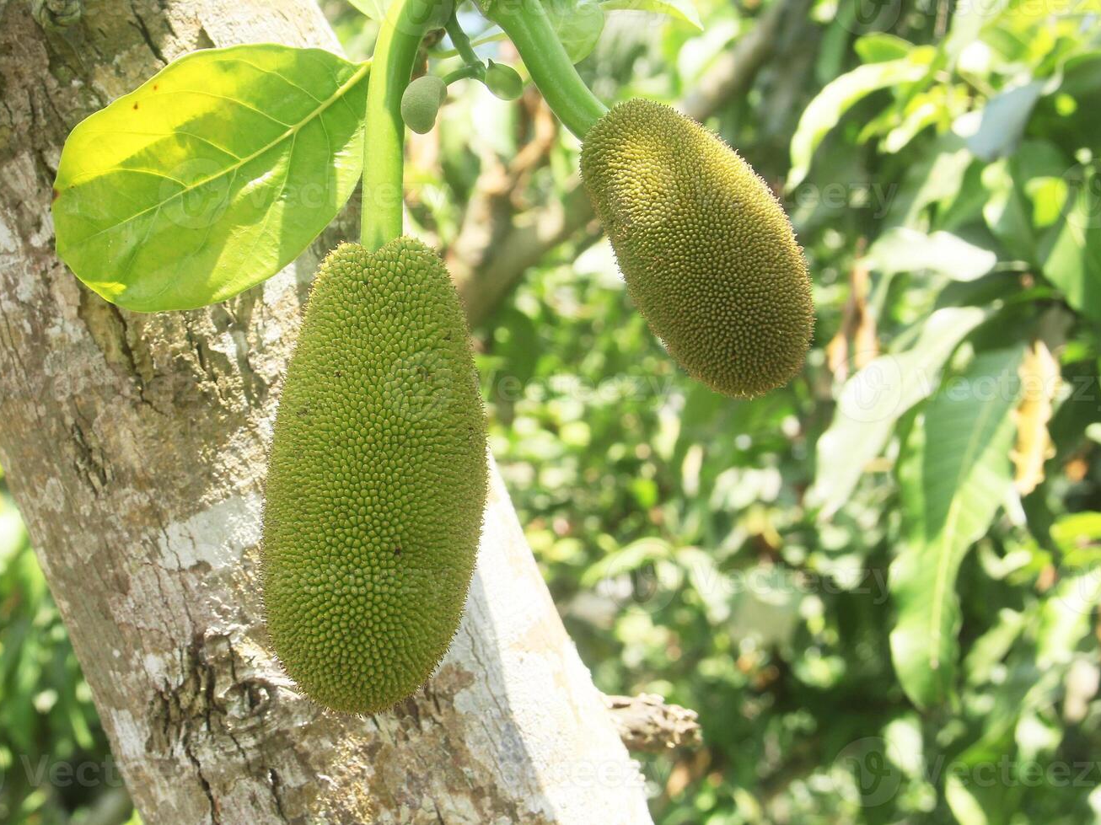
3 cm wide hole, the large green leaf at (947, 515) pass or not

No.

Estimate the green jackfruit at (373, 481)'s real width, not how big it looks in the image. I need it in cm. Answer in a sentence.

The real width of the green jackfruit at (373, 481) is roughly 8.9 cm.

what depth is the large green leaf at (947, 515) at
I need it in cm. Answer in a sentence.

From the look of it, the large green leaf at (947, 515) is 110.3 cm from the camera.

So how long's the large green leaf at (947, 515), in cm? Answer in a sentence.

A ruler laid along the large green leaf at (947, 515) would read about 24.5 cm.

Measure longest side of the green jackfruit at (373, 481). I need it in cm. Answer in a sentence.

The overall length of the green jackfruit at (373, 481) works out to 19.8 cm.

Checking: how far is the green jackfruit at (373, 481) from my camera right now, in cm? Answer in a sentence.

In this image, the depth of the green jackfruit at (373, 481) is roughly 65.5 cm.

